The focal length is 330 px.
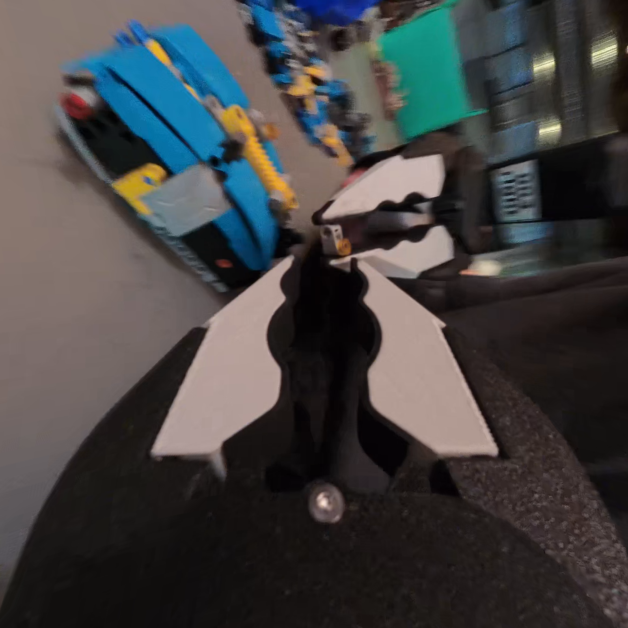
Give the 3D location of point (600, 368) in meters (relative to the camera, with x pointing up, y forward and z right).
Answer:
(-0.041, 0.245, 0.222)

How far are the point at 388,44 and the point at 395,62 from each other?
6.5 centimetres

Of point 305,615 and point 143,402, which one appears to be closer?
point 305,615

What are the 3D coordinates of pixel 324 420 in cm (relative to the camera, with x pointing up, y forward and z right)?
(-8.1, 25.8, 0.9)

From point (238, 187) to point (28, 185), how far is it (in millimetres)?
77

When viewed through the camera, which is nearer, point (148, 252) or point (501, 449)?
point (501, 449)

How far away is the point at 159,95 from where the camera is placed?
12.2 centimetres

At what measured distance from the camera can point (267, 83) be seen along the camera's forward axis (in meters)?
0.31

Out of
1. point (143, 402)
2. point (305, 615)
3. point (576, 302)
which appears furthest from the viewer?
point (576, 302)

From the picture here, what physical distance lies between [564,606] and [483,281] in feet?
1.29

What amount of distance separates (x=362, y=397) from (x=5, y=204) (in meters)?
0.14

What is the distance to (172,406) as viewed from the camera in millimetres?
74

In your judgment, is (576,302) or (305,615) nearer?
(305,615)

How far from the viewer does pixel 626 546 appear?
179mm

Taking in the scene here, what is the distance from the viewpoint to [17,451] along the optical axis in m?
0.12

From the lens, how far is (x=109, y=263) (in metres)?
0.15

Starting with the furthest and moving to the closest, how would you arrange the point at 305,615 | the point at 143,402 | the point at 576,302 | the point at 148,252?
1. the point at 576,302
2. the point at 148,252
3. the point at 143,402
4. the point at 305,615

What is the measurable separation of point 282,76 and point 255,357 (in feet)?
1.17

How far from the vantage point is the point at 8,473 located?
11.4 centimetres

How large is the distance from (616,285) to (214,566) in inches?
14.95

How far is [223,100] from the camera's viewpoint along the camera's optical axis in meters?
0.15

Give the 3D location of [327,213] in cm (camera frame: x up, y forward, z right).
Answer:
(4.7, 14.8, 0.7)

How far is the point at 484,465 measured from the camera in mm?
61
